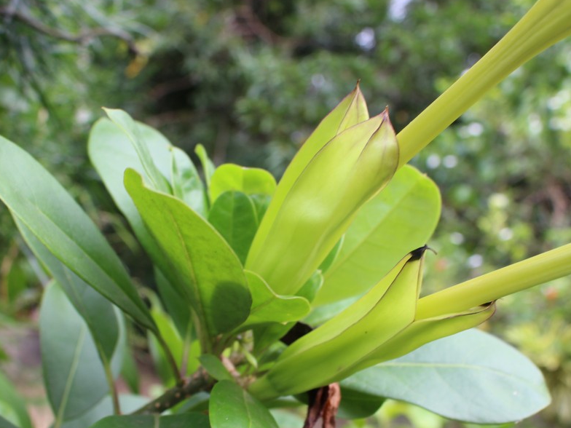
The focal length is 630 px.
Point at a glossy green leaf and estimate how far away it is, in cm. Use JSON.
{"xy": [462, 378], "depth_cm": 27.1}
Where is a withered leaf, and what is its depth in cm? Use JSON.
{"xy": [323, 410], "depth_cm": 24.5}
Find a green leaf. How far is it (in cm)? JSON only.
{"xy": [49, 215], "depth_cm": 24.6}
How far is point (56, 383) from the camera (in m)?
0.33
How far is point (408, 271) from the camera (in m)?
0.20
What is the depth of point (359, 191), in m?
0.20
